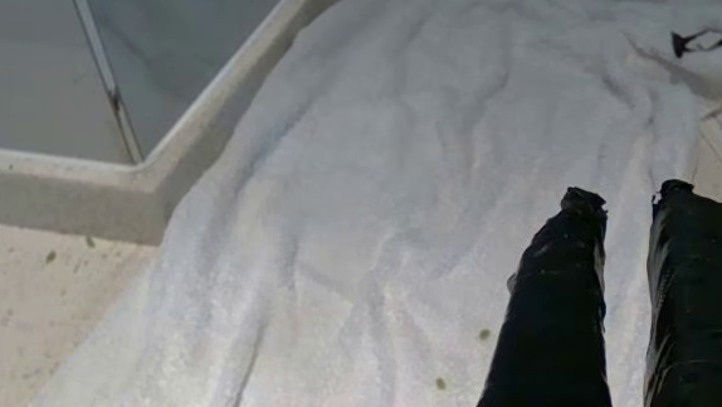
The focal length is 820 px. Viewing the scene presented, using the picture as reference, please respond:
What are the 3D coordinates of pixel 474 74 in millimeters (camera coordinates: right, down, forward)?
(86, -95, 626)

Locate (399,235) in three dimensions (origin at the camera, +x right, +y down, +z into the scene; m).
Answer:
(0.023, 0.019, 0.490)

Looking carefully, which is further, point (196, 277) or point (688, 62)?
point (688, 62)

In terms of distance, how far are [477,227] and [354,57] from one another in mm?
211

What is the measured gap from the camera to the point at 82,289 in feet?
1.60

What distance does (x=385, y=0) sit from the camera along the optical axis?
714 mm

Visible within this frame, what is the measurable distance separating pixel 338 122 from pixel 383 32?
0.429ft

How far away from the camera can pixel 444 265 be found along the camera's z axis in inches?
18.32

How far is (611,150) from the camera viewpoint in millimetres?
538

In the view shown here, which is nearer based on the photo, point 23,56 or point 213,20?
point 23,56

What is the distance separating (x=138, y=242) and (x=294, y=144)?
0.384ft

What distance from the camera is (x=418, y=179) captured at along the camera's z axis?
530 mm

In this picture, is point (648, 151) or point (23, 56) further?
point (648, 151)

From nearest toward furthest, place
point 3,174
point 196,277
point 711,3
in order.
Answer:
point 196,277, point 3,174, point 711,3

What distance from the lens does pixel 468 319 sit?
16.95 inches

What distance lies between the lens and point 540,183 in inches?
20.46

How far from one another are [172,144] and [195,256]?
2.98 inches

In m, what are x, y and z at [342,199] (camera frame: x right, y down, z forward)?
(-0.010, -0.001, 0.519)

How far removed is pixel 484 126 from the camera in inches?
22.57

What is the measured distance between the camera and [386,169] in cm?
54.1

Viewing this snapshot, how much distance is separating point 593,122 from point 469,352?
9.00 inches

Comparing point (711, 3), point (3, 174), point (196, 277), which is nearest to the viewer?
point (196, 277)

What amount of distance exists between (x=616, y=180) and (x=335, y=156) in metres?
0.18
